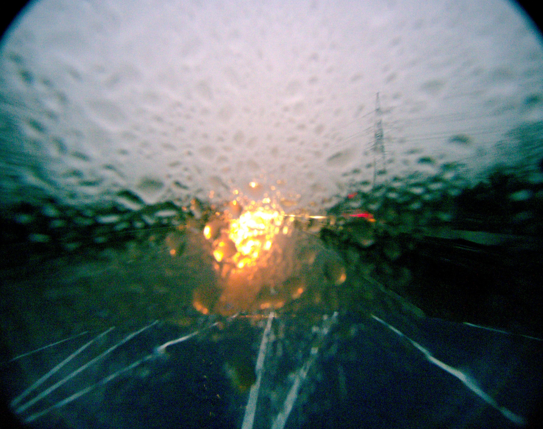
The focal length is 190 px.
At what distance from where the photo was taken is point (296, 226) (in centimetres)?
2148

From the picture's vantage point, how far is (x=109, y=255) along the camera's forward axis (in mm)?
9216

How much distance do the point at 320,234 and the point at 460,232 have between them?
8.68 m

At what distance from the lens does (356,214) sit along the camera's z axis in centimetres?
2482

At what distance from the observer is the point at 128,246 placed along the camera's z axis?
1226 cm

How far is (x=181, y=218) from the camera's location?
39.3 meters

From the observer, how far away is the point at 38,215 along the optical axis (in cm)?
2336

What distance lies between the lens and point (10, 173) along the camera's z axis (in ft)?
46.8

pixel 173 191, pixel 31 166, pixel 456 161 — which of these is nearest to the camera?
pixel 31 166

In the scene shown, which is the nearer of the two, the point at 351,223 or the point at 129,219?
the point at 351,223

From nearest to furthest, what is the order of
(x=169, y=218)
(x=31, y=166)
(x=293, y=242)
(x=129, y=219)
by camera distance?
(x=293, y=242)
(x=31, y=166)
(x=129, y=219)
(x=169, y=218)

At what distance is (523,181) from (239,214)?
17873mm

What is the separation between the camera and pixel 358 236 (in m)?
7.73

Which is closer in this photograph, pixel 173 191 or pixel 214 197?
pixel 173 191

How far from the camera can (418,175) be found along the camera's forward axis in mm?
60025

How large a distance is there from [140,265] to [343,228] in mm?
9793

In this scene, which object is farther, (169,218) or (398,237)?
(169,218)

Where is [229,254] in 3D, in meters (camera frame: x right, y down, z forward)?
(-1.86, 1.63, 8.21)

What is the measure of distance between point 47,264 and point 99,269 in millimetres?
3616

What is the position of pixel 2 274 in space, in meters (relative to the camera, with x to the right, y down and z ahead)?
(-9.06, 1.96, 6.41)

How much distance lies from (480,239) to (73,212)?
132 feet

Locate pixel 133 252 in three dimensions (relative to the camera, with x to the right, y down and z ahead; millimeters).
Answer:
(-7177, 1849, 9875)

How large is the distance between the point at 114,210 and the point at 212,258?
31888mm
